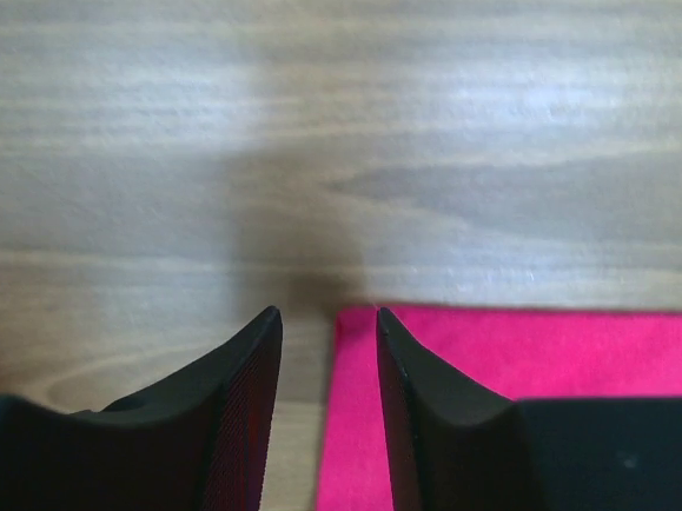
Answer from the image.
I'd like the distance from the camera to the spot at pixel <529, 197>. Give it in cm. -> 15.8 cm
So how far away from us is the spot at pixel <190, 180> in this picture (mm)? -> 147 mm
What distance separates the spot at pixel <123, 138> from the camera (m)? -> 0.140 m
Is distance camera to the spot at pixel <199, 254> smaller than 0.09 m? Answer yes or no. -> no
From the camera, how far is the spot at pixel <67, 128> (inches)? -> 5.4 in
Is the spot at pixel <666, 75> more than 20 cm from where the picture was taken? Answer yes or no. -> no
